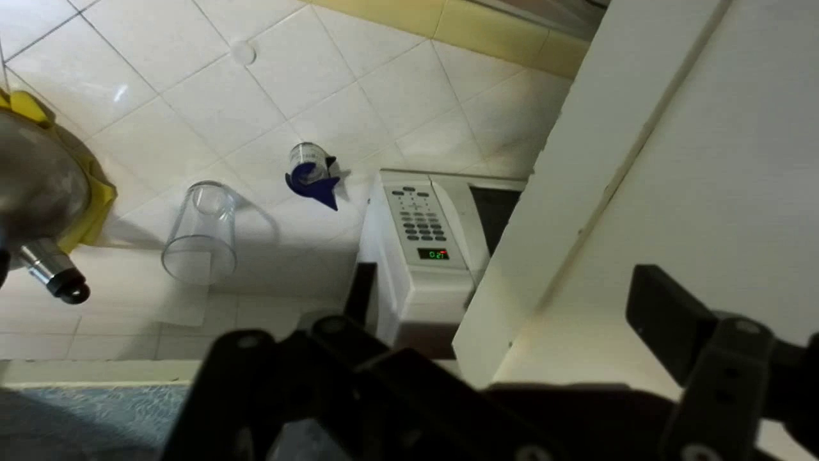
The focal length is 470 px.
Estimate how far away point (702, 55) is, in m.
0.222
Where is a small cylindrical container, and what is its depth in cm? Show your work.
Location: (310, 155)
Endpoints: (289, 162), (338, 183)
Size in pixels = sqrt((338 - 289)**2 + (183 - 162)**2) = 53 px
Physical size ~ 7.1 cm
Depth = focal length * physical size / size in pixels = 470 * 7.1 / 53 = 63.0 cm
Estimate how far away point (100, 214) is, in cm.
63.7
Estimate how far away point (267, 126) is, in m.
0.626
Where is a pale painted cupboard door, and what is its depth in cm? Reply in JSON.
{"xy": [562, 211], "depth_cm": 30.9}
